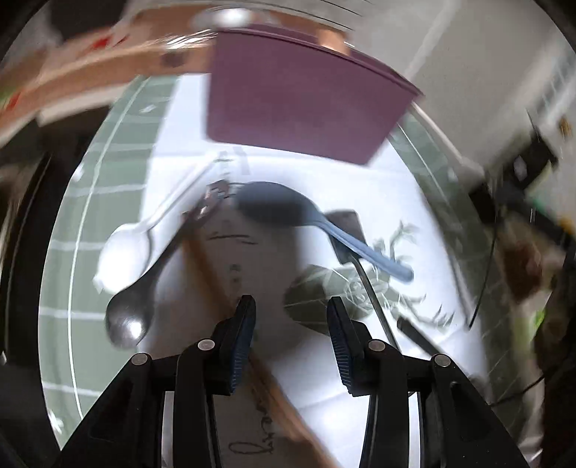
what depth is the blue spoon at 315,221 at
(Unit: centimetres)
approximately 17.8 cm
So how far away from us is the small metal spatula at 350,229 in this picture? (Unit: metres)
approximately 0.184 m
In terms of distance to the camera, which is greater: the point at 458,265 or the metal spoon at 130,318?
the point at 458,265
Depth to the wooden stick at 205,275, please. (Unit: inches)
approximately 5.2 in
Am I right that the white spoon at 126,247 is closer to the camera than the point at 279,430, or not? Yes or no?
no
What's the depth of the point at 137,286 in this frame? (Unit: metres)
approximately 0.113 m
